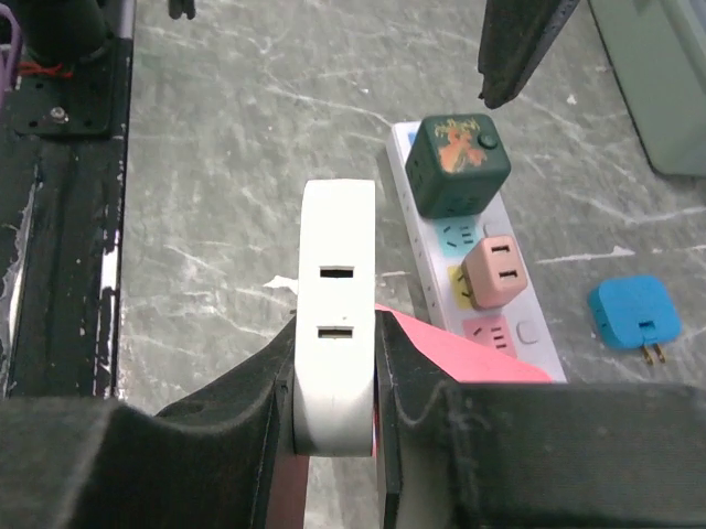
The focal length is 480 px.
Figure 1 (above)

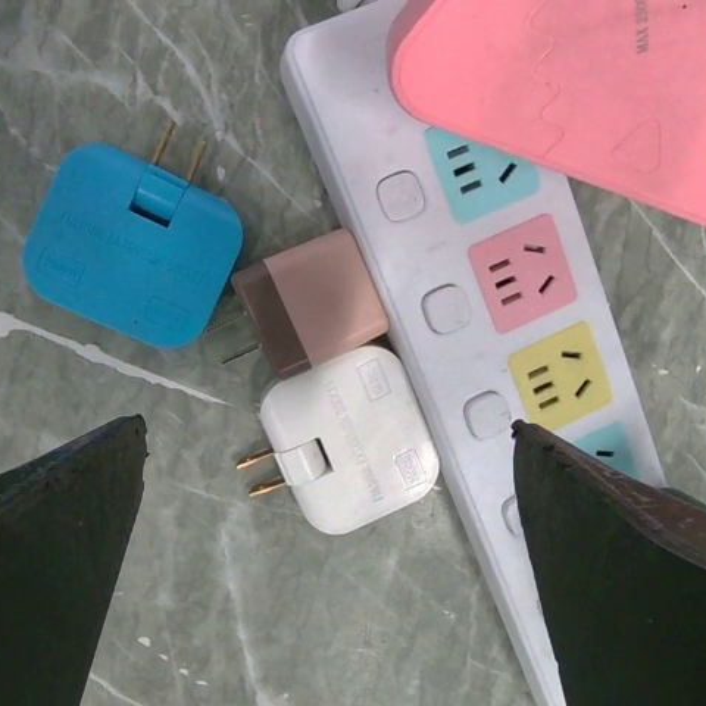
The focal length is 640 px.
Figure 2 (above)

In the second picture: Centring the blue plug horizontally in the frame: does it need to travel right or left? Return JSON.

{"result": "right"}

